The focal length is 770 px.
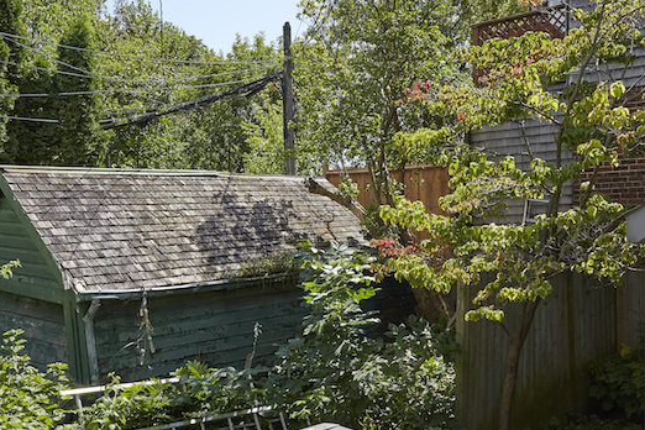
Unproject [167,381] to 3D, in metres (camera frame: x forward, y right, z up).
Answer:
(6.76, -1.37, -1.47)

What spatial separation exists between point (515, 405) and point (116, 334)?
4.60 meters

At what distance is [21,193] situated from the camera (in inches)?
379

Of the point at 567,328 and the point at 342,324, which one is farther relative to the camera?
the point at 567,328

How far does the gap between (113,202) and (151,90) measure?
20.7 metres

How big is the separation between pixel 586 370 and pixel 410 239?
271 cm

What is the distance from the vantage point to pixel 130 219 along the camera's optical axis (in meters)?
10.1

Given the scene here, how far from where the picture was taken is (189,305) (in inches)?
382

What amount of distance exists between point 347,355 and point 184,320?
3.38m

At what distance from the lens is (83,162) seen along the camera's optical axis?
2228 centimetres

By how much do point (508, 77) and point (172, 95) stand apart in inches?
1176

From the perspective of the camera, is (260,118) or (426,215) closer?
(426,215)

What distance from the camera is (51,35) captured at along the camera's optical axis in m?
25.3

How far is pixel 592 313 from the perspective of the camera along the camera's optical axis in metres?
9.24

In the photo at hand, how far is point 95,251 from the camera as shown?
30.4ft

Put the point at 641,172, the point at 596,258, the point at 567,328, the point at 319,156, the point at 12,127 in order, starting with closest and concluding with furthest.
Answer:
the point at 596,258, the point at 567,328, the point at 641,172, the point at 319,156, the point at 12,127

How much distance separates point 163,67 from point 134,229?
1178 inches

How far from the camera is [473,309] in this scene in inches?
297

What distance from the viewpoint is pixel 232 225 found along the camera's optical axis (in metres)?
11.2

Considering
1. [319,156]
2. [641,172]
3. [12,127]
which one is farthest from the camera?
[12,127]

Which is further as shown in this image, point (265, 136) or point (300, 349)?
point (265, 136)

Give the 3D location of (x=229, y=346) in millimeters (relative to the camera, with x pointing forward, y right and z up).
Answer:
(10098, -1232, -1736)

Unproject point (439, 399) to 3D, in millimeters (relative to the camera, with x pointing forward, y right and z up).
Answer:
(7284, 1108, -1756)
